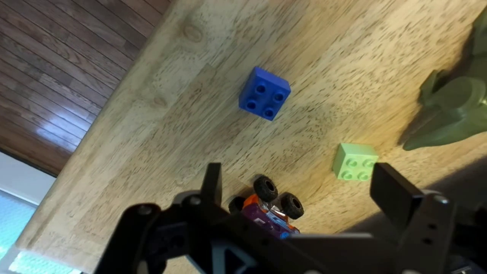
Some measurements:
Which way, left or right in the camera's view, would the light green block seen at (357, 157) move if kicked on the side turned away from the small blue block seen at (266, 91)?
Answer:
left
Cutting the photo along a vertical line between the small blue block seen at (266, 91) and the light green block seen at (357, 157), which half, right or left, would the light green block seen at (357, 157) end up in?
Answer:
right
